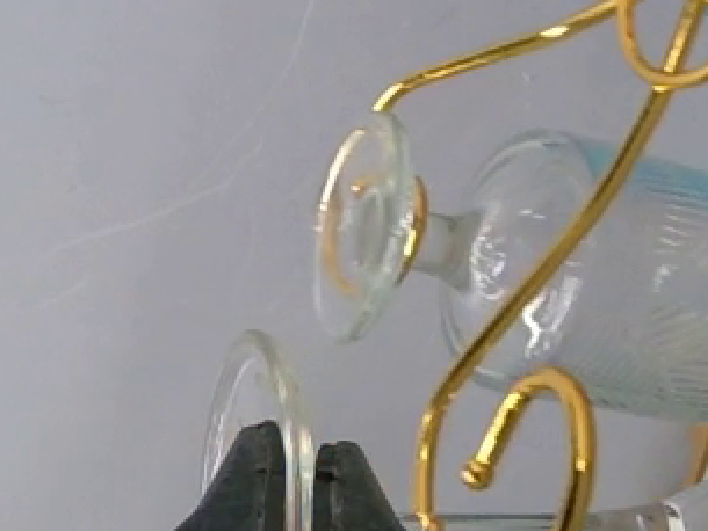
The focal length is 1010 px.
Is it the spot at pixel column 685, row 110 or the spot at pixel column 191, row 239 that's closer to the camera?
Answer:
spot at pixel column 191, row 239
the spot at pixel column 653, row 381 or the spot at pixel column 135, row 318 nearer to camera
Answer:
spot at pixel column 653, row 381
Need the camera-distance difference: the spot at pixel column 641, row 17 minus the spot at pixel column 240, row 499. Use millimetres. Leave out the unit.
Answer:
496
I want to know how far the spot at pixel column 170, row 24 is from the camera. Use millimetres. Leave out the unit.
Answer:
521
